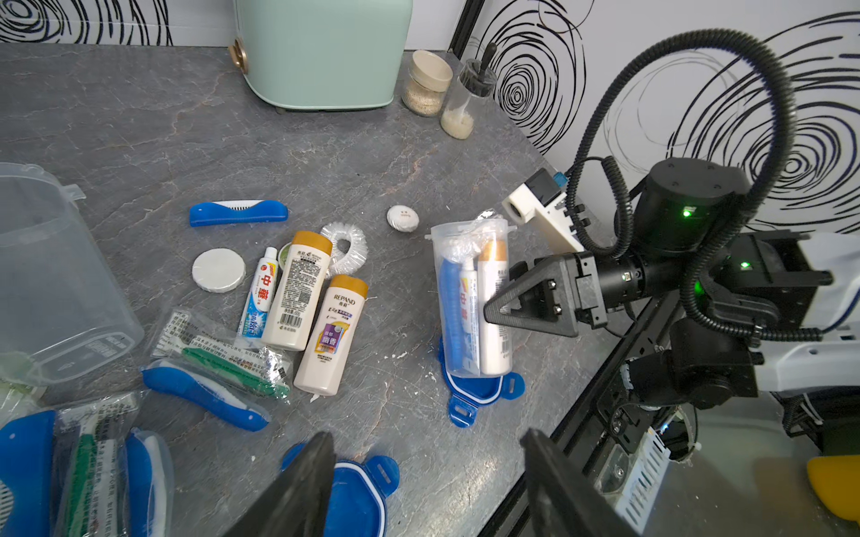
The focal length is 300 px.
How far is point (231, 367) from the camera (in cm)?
26.3
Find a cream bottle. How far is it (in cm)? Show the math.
Location: (320, 370)
Edges: (313, 393), (351, 277)
Span in the image = sqrt((351 - 313)**2 + (393 - 277)**2) = 122 px
Real span ~ 11.7 cm
Distance = focal length * real span / span in the image = 300 * 11.7 / 122 = 28.8 cm
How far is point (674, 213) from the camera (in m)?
0.238
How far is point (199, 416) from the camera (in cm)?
25.5
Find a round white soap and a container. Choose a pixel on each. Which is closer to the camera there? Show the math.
Round white soap: at (219, 265), depth ~ 30.7 cm
Container: at (431, 73), depth ~ 52.4 cm
Compare the depths: 30.7 < 52.4
Closer to the camera: round white soap
